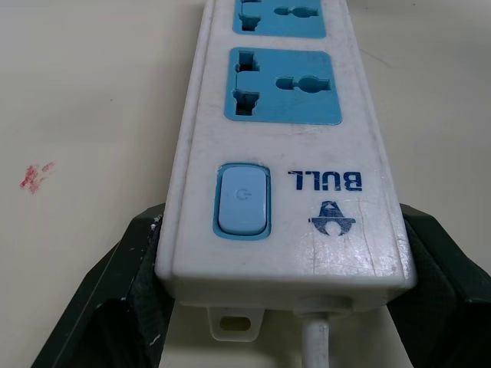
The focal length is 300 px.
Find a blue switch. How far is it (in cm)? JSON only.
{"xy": [243, 201], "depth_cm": 7.1}
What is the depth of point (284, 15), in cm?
12.0
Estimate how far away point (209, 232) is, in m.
0.067
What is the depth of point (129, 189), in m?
0.109
